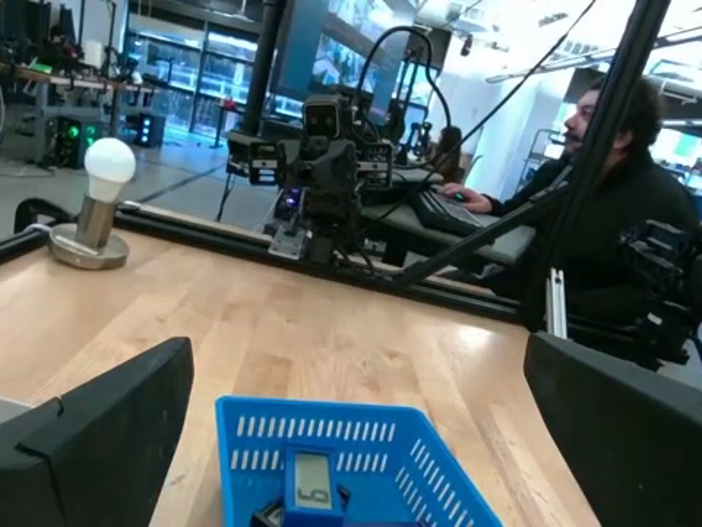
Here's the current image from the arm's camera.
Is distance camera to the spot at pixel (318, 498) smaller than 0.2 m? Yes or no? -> No
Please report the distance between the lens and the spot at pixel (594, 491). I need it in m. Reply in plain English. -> The camera sees the spot at pixel (594, 491) at a depth of 0.088 m.
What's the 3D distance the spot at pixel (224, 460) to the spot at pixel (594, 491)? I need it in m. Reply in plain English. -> Straight-line distance, the spot at pixel (224, 460) to the spot at pixel (594, 491): 0.207 m.
